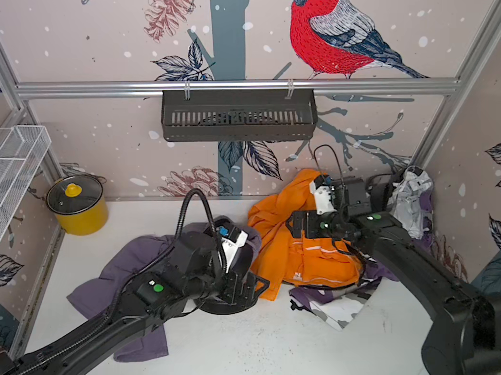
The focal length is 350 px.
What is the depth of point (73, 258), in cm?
109.6
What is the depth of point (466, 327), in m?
0.458
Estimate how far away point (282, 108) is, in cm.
96.2
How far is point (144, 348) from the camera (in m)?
0.879
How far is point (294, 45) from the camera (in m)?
0.902
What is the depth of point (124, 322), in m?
0.505
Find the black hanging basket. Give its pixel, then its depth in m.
(190, 115), 1.082 m
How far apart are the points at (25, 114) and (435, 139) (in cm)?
120.6
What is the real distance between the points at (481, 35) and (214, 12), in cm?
64.9
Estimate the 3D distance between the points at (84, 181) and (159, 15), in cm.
54.4
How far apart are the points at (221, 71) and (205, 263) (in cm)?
60.8
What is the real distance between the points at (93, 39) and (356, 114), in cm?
75.8
